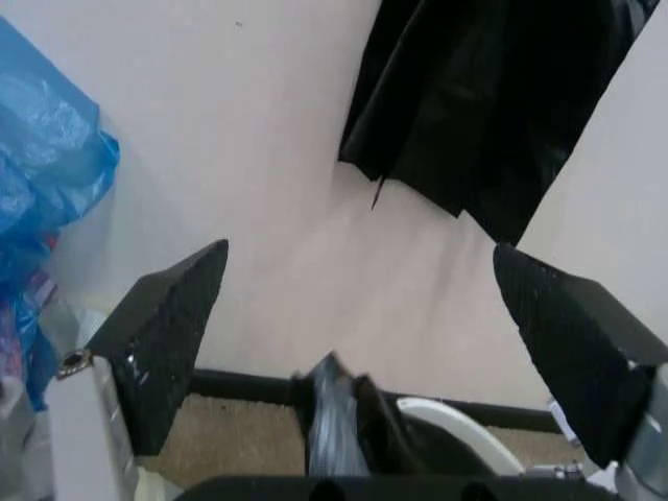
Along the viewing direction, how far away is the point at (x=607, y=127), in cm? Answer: Approximately 49.9 centimeters
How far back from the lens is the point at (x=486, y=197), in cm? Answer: Approximately 47.0 centimeters
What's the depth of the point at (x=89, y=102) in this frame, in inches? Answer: Approximately 15.5 inches
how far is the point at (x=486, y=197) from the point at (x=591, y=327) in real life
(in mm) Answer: Approximately 421 millimeters
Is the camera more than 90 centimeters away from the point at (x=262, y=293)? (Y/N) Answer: N
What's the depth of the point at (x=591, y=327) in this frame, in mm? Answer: Approximately 83 millimeters
